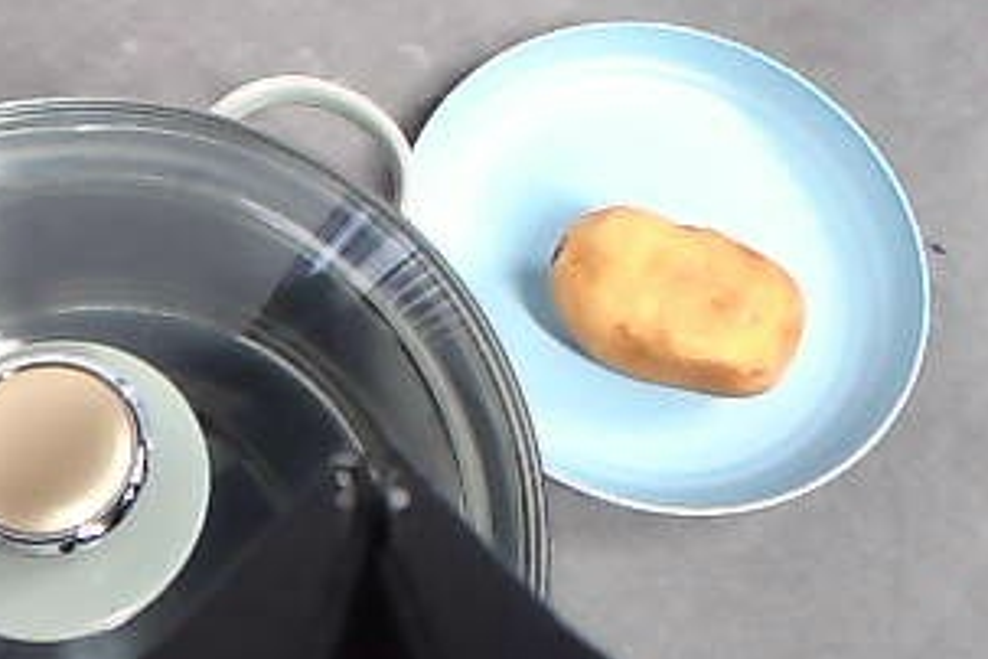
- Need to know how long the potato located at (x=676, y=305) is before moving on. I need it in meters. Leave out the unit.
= 0.088
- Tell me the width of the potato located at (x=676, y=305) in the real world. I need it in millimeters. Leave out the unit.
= 56
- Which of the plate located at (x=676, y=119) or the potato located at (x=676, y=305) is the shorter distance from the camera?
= potato
